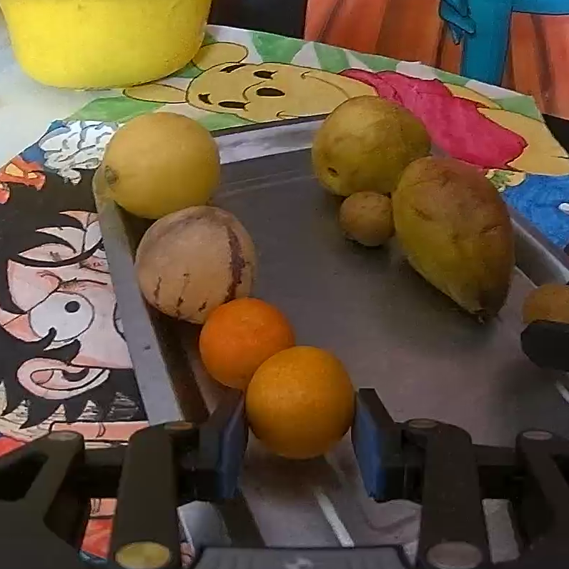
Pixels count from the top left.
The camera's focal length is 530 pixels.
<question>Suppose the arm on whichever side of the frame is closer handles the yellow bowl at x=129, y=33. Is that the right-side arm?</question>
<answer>no</answer>
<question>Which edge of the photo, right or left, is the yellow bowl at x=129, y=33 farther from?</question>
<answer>right</answer>
